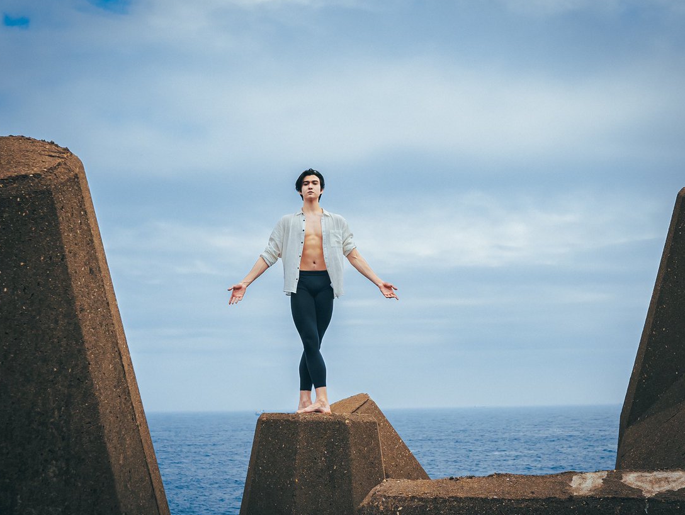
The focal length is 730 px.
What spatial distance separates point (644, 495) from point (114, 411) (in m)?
3.95

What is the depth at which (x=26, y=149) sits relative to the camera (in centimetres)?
529

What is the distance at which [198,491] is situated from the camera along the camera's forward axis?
32.6 meters

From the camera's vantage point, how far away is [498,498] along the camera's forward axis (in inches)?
221

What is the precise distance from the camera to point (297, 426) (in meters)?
6.35

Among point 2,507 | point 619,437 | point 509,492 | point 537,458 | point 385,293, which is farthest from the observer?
point 537,458

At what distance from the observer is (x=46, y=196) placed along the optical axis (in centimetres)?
491

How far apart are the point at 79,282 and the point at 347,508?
9.53 feet

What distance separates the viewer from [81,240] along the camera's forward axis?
5147 millimetres

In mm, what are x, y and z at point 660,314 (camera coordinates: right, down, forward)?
(3336, 599, 7684)

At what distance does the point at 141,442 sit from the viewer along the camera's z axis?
5.32 meters

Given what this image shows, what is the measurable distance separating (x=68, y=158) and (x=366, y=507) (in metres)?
3.47

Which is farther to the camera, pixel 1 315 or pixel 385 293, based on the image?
pixel 385 293

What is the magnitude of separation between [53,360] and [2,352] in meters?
0.32

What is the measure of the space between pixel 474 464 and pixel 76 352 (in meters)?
38.4

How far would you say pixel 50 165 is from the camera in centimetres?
508

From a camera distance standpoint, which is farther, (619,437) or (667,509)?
(619,437)

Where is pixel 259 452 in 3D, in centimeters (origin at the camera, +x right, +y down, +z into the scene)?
(-73, 172, 647)

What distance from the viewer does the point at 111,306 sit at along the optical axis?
5340mm

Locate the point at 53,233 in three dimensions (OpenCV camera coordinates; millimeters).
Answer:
(-1931, -162, 4926)

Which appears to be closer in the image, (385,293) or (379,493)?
(379,493)

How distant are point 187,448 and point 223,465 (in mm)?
20850

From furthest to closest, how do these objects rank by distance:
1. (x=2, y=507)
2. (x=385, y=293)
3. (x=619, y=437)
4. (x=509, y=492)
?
(x=619, y=437) → (x=385, y=293) → (x=509, y=492) → (x=2, y=507)
